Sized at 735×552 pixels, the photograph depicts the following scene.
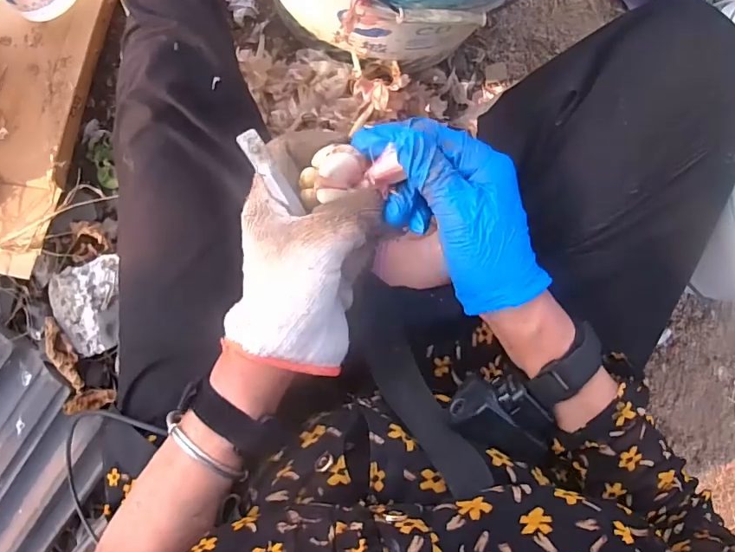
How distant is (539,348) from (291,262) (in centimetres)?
15.1

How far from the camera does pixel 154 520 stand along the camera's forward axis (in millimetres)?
289

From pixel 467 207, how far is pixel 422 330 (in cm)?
11.9

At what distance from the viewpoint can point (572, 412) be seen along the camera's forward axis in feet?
1.005

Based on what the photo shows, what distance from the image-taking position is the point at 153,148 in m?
0.419

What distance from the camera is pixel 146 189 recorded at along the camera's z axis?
0.419 meters

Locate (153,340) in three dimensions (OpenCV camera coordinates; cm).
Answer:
(-17.4, 5.3, 40.6)

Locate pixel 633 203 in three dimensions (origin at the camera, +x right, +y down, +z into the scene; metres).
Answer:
(0.173, -0.046, 0.311)

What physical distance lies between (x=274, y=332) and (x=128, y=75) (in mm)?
299

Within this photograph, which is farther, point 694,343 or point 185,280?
point 694,343

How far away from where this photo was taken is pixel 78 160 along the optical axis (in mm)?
574

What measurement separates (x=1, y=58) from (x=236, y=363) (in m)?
0.587

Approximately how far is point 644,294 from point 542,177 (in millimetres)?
111

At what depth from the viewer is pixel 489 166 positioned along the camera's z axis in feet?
0.950

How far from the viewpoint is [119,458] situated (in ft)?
1.205

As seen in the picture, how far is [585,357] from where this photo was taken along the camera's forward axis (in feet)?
0.976

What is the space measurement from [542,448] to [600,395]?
0.052 m

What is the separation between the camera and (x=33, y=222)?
524mm

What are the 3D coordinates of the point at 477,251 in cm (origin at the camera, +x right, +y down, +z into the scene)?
(5.9, -1.3, 28.2)
